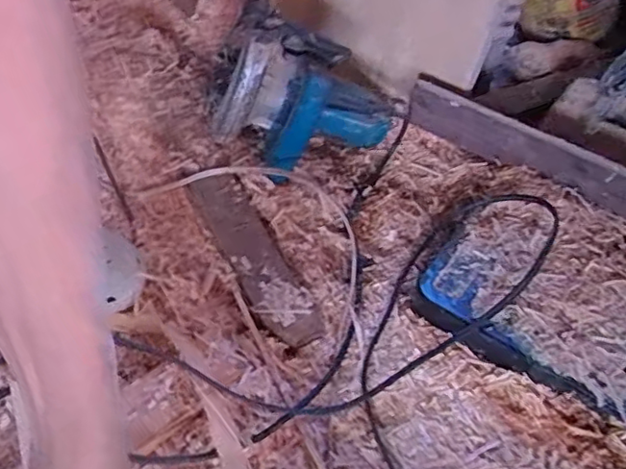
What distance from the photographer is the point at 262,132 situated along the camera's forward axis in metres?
0.826

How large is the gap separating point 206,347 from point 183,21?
616 mm

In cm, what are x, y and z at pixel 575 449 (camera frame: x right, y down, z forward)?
(23.8, 19.5, 54.7)

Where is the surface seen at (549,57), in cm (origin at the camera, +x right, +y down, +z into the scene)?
(37.4, -28.0, 95.3)

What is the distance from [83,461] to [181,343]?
28.6 centimetres

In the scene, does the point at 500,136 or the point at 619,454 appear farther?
the point at 500,136

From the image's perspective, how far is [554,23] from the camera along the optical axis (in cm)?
98.3

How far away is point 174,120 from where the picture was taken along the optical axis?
2.653 feet

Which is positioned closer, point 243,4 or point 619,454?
point 619,454

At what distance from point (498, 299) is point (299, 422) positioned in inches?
9.09

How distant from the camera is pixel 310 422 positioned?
576mm

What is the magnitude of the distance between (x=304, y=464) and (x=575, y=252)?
0.357m

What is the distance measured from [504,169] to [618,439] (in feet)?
1.090

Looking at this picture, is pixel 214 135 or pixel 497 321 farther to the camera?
pixel 214 135

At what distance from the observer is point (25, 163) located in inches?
10.03

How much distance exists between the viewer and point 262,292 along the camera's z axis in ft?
2.124

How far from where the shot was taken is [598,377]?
21.70 inches

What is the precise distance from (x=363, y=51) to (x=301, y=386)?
481 mm

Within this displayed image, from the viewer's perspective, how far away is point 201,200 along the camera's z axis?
0.744 m

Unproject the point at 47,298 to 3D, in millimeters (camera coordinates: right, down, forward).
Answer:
(-119, 29, 280)

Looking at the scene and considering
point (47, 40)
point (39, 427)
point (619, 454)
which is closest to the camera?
point (47, 40)

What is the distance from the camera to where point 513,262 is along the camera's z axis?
2.110 feet

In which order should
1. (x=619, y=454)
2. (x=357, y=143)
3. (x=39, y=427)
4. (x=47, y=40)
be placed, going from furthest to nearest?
(x=357, y=143), (x=619, y=454), (x=39, y=427), (x=47, y=40)
